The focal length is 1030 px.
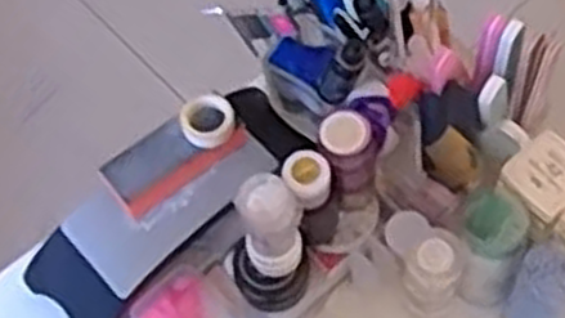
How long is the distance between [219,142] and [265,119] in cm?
10.1

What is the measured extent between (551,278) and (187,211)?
24.6 cm

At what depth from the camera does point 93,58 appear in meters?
2.48

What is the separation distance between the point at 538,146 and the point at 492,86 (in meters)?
0.08

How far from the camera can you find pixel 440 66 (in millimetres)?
604

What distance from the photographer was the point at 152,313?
730 mm

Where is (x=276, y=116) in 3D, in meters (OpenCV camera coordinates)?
(-0.005, -0.033, 0.791)

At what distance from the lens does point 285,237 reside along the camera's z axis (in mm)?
649

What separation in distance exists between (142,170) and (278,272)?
115mm

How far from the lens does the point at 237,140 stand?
71.5 centimetres

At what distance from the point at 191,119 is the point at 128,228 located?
8.5 centimetres

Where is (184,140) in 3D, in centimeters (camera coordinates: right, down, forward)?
(-6.6, -1.3, 70.1)

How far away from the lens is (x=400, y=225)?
69.7 centimetres

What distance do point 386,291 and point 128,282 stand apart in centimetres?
17.5

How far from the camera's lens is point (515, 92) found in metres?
0.63

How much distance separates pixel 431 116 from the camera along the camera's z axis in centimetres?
64.7

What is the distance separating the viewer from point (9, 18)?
2401 mm

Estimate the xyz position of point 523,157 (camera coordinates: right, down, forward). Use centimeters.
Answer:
(15.3, -0.1, 64.9)
